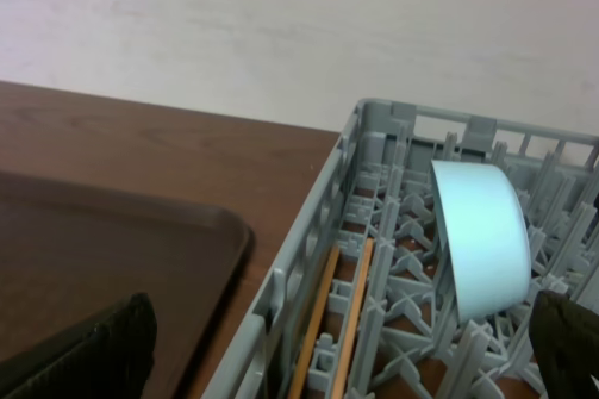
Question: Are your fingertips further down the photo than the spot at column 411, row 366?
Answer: No

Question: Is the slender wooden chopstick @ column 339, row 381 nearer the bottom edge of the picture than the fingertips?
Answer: Yes

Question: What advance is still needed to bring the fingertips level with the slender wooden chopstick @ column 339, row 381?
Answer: About 0.094 m

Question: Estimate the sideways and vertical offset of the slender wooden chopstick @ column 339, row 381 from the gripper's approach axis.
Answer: Right: 0.003 m and down: 0.140 m

